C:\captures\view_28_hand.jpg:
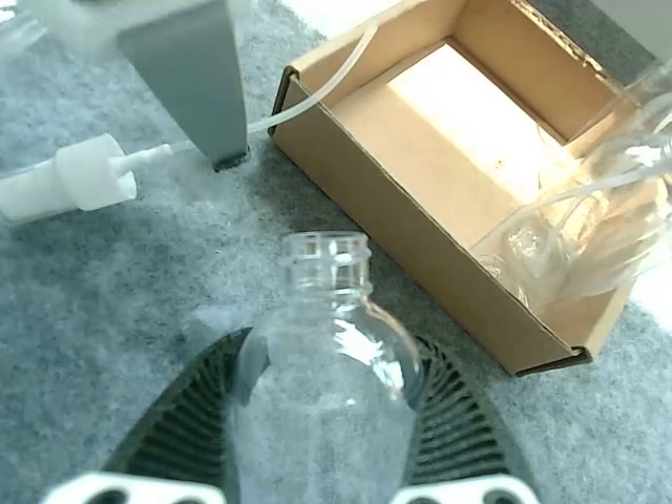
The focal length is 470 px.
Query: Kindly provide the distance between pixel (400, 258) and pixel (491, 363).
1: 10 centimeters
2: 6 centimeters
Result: 2
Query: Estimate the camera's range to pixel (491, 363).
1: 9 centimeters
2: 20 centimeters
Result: 2
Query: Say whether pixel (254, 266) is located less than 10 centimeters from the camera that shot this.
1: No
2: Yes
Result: 1
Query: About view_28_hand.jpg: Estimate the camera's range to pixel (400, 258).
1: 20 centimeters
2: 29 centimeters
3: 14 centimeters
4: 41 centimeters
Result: 1
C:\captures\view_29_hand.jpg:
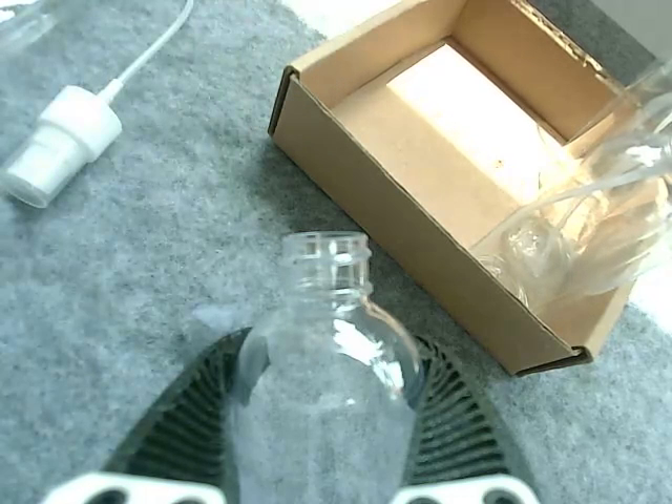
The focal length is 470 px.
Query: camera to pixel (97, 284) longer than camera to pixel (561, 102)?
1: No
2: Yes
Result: 1
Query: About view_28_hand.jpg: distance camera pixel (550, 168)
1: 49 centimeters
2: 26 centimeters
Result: 2
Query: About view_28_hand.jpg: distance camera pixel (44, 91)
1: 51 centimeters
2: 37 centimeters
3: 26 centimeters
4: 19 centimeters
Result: 4
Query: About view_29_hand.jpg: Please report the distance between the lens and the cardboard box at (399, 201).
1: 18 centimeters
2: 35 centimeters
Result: 1
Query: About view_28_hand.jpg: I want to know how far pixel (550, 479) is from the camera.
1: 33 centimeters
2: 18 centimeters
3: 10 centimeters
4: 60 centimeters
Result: 2
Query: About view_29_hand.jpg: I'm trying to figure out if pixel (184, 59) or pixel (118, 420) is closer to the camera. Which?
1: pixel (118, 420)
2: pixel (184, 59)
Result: 1
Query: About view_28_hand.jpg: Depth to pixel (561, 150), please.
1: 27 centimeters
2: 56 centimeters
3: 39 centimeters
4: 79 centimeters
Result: 1
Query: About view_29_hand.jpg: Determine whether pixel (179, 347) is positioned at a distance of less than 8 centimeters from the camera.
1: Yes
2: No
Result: 2
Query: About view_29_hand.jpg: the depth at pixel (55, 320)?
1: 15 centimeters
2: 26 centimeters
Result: 1
